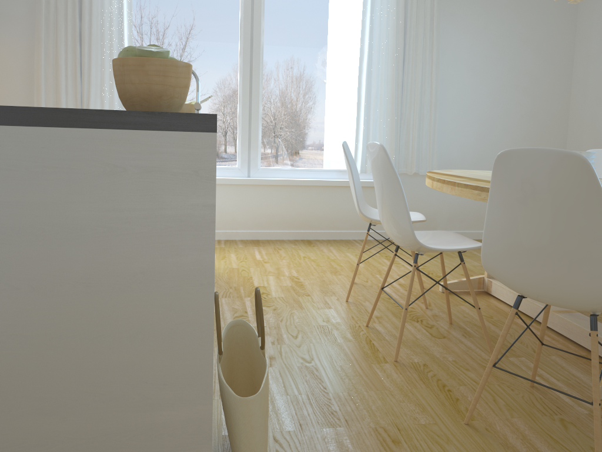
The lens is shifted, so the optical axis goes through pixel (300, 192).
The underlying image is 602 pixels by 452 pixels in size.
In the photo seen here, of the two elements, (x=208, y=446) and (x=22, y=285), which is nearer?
(x=22, y=285)

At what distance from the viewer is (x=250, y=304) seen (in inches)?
111

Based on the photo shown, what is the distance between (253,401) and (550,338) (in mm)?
1835

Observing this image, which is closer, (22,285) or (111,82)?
(22,285)

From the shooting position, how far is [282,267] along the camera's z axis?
366 cm

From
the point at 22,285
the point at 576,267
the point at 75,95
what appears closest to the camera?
the point at 22,285

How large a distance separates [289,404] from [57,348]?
2.99 feet

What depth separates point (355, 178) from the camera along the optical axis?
3.19 m

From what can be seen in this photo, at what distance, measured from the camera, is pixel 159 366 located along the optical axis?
3.77 ft

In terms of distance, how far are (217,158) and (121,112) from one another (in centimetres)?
354

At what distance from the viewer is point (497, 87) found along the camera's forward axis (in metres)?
4.87

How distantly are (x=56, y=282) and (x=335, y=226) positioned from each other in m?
3.75

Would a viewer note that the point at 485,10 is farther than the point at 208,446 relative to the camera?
Yes

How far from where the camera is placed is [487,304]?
2.96 metres

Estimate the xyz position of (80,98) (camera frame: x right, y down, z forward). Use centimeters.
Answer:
(-177, -76, 418)

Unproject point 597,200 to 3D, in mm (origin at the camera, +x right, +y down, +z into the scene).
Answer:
(756, 19, 1329)

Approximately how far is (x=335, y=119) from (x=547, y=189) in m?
3.41

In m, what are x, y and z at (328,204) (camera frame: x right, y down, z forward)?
(0.25, 0.10, 4.71)

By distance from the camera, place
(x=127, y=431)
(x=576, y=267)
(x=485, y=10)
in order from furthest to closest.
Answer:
(x=485, y=10) > (x=576, y=267) > (x=127, y=431)

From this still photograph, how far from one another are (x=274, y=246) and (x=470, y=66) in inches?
96.3

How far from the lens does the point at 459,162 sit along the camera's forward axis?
4880 millimetres

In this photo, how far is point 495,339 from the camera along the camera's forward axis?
2.44 metres

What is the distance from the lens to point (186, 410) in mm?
1169
